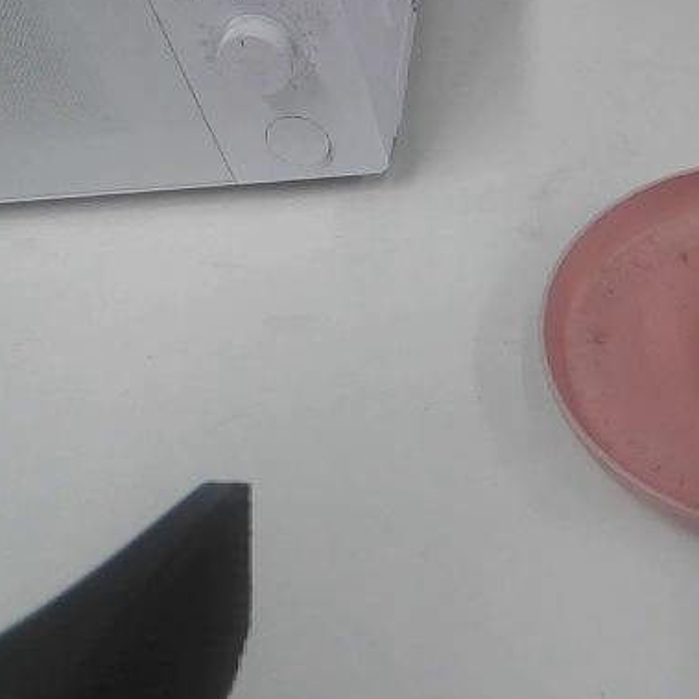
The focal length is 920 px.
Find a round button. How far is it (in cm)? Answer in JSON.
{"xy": [296, 139], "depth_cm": 51.0}
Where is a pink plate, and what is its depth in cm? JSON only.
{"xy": [657, 386], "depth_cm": 42.4}
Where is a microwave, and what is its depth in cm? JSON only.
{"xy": [91, 47], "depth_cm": 47.0}
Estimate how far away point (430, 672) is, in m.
0.362
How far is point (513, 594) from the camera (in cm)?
37.6
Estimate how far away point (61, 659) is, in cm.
7.6
